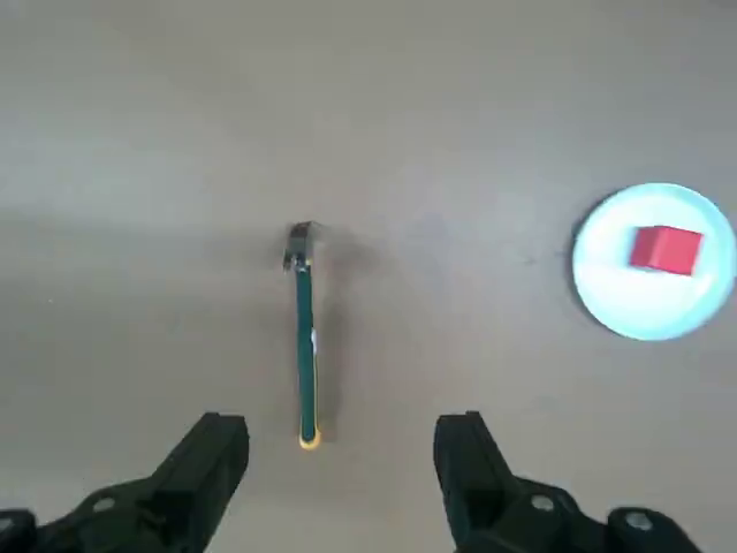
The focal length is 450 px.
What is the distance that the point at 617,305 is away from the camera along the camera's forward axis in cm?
54.0

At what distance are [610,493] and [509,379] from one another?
0.201m

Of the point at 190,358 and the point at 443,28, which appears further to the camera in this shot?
the point at 190,358

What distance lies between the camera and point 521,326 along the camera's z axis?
555 mm

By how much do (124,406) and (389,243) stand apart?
41.6 centimetres

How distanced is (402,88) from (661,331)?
0.427m

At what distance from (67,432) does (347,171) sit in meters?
0.517

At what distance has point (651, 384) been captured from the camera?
55.2cm

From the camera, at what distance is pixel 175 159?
0.557 meters

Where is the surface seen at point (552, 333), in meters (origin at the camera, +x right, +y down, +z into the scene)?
(0.224, 0.065, 0.554)

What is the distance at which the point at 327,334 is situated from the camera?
1.868 ft

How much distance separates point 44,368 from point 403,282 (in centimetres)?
49.7

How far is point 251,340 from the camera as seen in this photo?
0.575m

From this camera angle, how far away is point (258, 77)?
540 mm

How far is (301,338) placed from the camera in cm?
53.5

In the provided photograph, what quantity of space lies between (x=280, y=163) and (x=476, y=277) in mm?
280

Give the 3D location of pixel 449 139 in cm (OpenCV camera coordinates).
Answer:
(9.3, -17.0, 53.6)

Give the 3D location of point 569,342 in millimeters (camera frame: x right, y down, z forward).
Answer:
(246, 77, 553)

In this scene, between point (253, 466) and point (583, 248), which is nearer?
point (583, 248)

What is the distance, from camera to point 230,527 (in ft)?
1.975
